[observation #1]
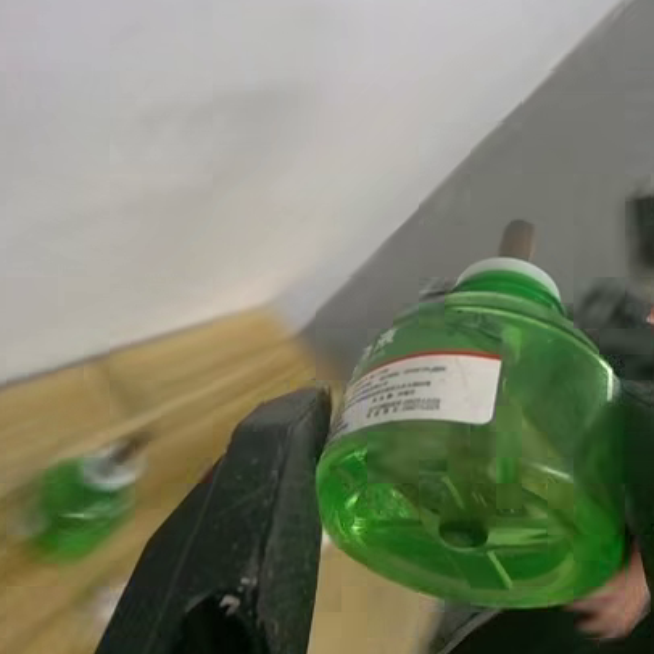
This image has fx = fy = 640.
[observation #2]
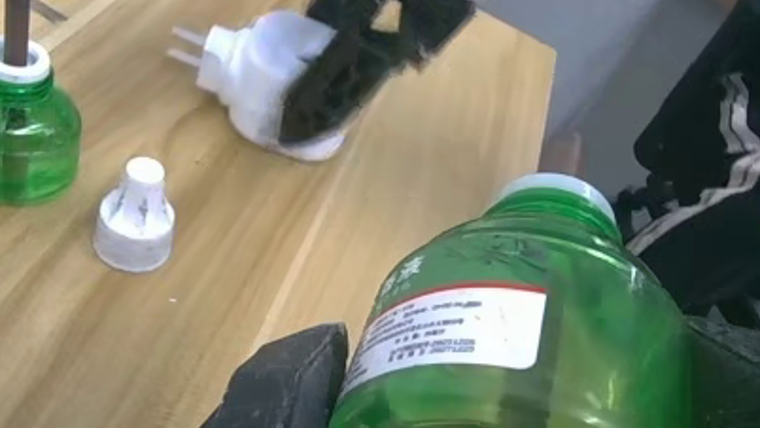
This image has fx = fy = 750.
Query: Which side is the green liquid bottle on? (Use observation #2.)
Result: Left.
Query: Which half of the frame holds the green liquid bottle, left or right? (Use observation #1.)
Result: Right.
